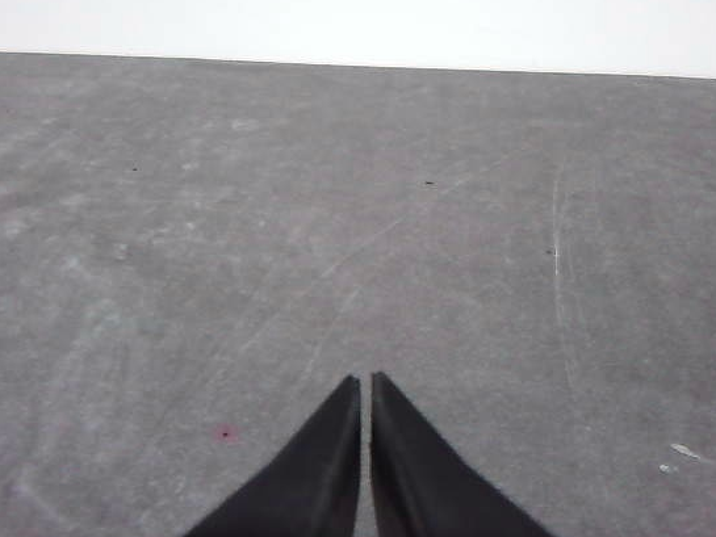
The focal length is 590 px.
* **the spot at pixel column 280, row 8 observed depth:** 66.0 cm.
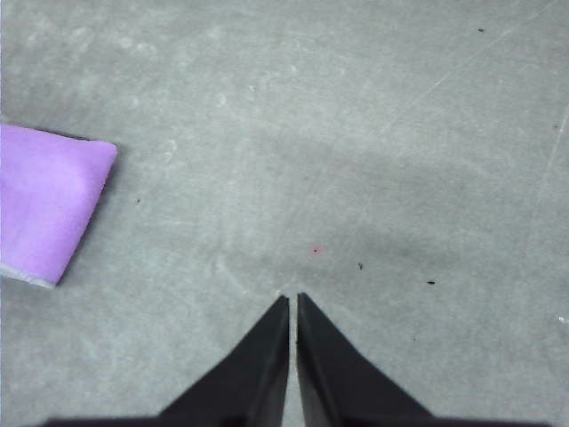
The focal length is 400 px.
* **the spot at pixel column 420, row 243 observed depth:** 31.4 cm.
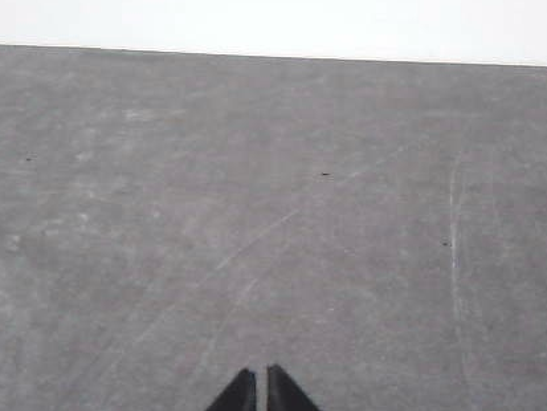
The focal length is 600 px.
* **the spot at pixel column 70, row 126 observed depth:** 51.2 cm.
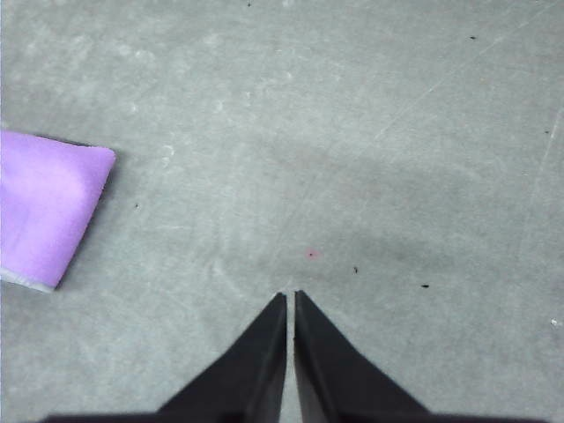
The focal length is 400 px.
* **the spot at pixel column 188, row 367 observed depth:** 29.8 cm.
